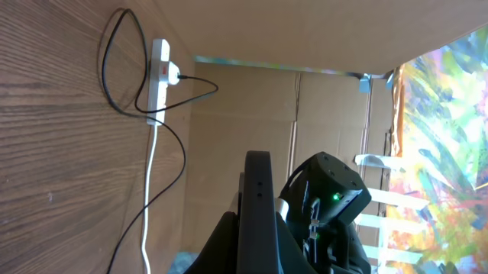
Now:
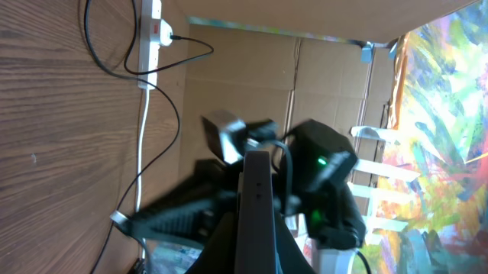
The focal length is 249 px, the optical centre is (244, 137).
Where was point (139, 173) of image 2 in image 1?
[146, 206]
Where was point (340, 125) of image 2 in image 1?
[344, 154]
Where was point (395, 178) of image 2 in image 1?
[404, 206]
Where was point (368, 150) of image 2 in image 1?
[374, 178]
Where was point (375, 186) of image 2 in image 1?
[384, 215]
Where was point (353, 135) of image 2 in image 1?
[358, 163]
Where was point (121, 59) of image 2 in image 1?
[132, 99]
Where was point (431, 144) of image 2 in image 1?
[437, 171]
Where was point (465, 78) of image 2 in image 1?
[463, 105]
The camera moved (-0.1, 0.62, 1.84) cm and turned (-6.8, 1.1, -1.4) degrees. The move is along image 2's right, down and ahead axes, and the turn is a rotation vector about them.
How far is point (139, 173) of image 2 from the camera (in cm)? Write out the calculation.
In image 1: (146, 206)
Lens distortion: small
Without the rotation = (146, 206) rotated by (6.8, -1.1, 1.4) degrees = (142, 173)
Parallax in x = 142 - 139 = 3 px, too small to triangulate
Depth ≈ 61.3 cm
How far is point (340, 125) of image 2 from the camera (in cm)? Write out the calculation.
In image 1: (344, 154)
Lens distortion: small
Without the rotation = (344, 154) rotated by (6.8, -1.1, 1.4) degrees = (338, 127)
Parallax in x = 338 - 340 = -2 px, too small to triangulate
Depth ≈ 105.6 cm
